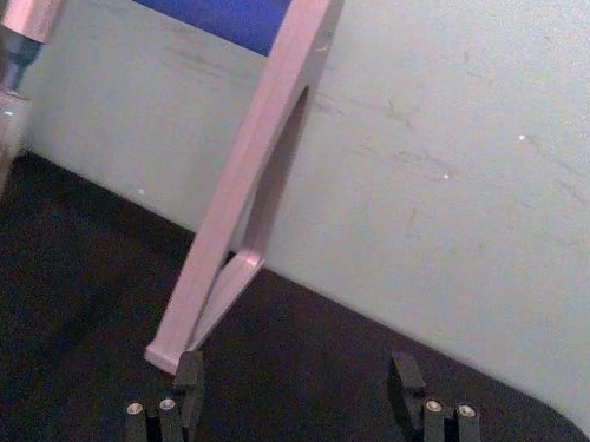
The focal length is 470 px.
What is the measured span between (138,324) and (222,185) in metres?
0.129

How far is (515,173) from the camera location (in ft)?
1.248

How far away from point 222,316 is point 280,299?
0.235 feet

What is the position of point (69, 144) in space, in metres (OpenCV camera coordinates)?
(-0.239, -0.081, 0.479)

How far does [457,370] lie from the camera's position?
42.6 cm

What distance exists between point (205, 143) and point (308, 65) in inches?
7.59

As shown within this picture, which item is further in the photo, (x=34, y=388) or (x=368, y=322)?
(x=368, y=322)

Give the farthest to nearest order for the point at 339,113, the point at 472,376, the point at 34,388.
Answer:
the point at 472,376 > the point at 339,113 > the point at 34,388

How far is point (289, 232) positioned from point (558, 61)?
0.257 meters

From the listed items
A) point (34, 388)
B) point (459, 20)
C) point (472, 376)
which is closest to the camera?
point (34, 388)

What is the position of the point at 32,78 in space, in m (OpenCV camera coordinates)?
(-0.272, -0.148, 0.466)

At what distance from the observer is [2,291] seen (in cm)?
31.4

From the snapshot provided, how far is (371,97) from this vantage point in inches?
15.26

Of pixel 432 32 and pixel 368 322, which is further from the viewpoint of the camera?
pixel 368 322

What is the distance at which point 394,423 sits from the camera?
0.340 m

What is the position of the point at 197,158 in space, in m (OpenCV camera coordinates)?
(-0.095, -0.061, 0.449)

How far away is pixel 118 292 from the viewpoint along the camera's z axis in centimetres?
35.3

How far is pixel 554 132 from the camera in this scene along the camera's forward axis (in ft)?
1.192

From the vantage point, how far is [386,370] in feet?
1.280

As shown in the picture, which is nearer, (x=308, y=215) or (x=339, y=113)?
(x=339, y=113)

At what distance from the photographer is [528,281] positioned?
1.334 ft

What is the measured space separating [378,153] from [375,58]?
7.8 centimetres

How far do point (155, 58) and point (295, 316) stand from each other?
0.270 meters
